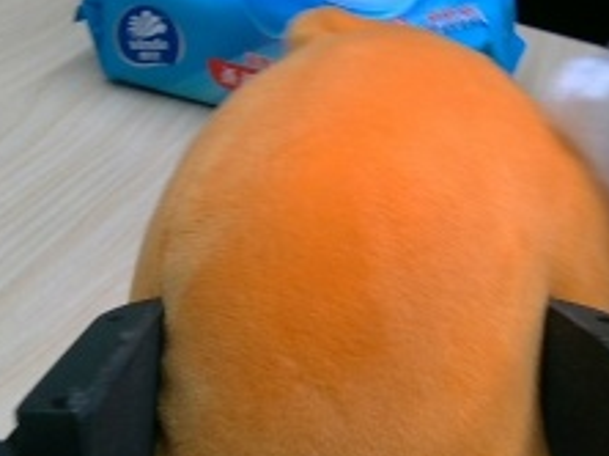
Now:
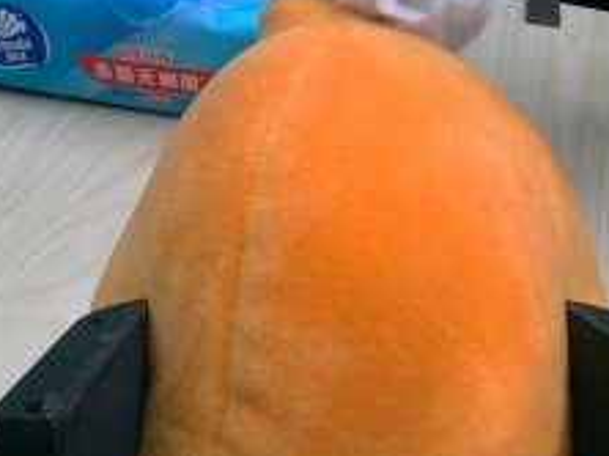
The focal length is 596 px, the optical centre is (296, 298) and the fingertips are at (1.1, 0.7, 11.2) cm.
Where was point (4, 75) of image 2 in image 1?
[133, 72]
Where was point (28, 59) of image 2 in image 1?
[161, 58]
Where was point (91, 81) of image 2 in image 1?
[216, 84]
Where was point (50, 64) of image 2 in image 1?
[180, 65]
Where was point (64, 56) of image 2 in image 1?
[195, 59]
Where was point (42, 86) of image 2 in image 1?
[167, 85]
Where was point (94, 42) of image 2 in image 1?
[226, 49]
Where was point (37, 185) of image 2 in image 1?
[158, 174]
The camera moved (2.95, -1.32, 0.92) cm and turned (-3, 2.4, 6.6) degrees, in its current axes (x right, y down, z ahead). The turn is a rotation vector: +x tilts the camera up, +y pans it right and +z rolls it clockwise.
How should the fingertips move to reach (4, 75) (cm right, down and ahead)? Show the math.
Same point in image 1: (133, 72)
Lens distortion: small
Corrected for the turn = (133, 72) rotated by (3, -2.4, -6.6) degrees = (74, 55)
Parallax in x = 74 - 4 = 70 px
Pixels from centre = 74 - 296 = -222 px
Depth = (focal length * move right - pixels from centre * move ahead) / parallax = (596 * 2.95 - (-222) * 0.92) / 70 = (1758.2 - (-204.24)) / 70 = 1962.44 / 70 = 28.0 cm
Right of the camera: about -13.9 cm
Down from the camera: about -10.6 cm
Offset = (right, down, depth) - fingertips = (-13.9, -10.6, 28.0) - (1.1, 0.7, 11.2) = (-15.0, -11.3, 16.8) cm
Between the fingers? no
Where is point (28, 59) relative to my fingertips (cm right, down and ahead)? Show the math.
Same point in image 1: (161, 58)
Lens distortion: small
Corrected for the turn = (161, 58) rotated by (3, -2.4, -6.6) degrees = (102, 37)
Parallax in x = 102 - 28 = 74 px
Pixels from centre = 102 - 296 = -194 px
Depth = (focal length * move right - pixels from centre * move ahead) / parallax = (596 * 2.95 - (-194) * 0.92) / 74 = (1758.2 - (-178.48)) / 74 = 1936.68 / 74 = 26.2 cm
Right of the camera: about -11.9 cm
Down from the camera: about -10.6 cm
Offset = (right, down, depth) - fingertips = (-11.9, -10.6, 26.2) - (1.1, 0.7, 11.2) = (-13.0, -11.3, 15.0) cm
Between the fingers? no
